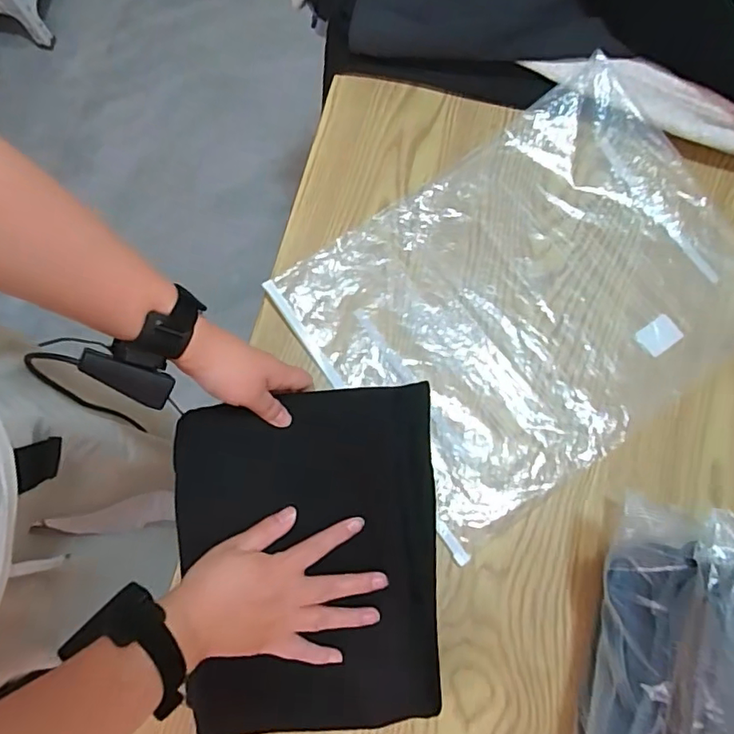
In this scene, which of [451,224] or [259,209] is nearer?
[451,224]

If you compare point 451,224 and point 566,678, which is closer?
point 566,678

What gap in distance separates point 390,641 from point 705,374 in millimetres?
390

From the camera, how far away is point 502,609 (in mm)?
479

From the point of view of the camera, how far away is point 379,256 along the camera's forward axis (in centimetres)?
56.8

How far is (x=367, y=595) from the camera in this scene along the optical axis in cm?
44.8

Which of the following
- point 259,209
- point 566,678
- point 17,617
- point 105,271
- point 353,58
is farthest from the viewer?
point 259,209

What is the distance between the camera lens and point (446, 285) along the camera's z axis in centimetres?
56.1

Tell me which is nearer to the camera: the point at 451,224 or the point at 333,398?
the point at 333,398

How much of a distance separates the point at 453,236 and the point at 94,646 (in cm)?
47.2

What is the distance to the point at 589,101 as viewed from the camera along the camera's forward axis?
1.883 ft

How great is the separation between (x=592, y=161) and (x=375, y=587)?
0.49m

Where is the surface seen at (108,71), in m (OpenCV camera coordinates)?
(-0.737, -0.841, 1.573)

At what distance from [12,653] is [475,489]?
0.40m

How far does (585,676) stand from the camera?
46.8cm

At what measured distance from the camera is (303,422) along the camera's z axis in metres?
0.50

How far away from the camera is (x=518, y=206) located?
583mm

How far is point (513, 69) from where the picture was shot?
59.2cm

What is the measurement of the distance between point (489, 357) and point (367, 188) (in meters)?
0.22

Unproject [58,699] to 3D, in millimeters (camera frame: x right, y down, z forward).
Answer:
(-181, 195, 316)

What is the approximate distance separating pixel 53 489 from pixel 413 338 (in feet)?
1.16

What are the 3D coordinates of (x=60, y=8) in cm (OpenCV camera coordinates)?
(-94.1, -110.0, 169.9)

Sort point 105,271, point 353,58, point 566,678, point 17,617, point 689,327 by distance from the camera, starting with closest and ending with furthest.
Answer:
point 105,271 → point 17,617 → point 566,678 → point 689,327 → point 353,58
